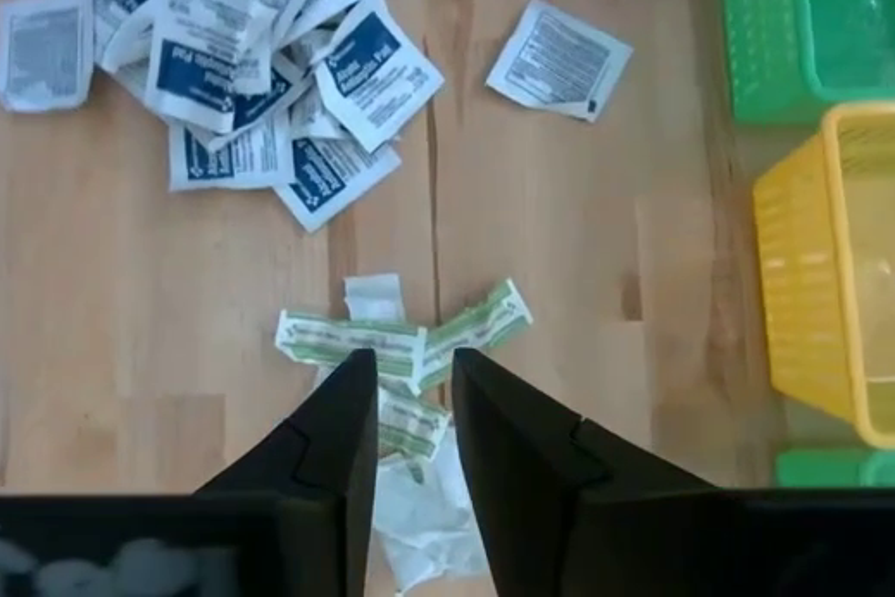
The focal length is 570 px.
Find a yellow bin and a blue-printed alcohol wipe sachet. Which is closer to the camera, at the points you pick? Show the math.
Yellow bin: pixel (842, 197), depth ≈ 18.2 cm
Blue-printed alcohol wipe sachet: pixel (378, 78), depth ≈ 23.4 cm
Depths: 18.2 < 23.4
Answer: yellow bin
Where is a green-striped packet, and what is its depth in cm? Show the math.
Position in the image: (481, 328)
Edges: (422, 366), (523, 299)
Span in the image = √((523 − 422)² + (366 − 299)²) = 121 px
Real span ≈ 5.0 cm
Distance = focal length × real span / span in the image = 570 × 5.0 / 121 = 23.6 cm
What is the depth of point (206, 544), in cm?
3.6
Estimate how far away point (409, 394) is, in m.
0.226
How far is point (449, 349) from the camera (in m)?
0.228
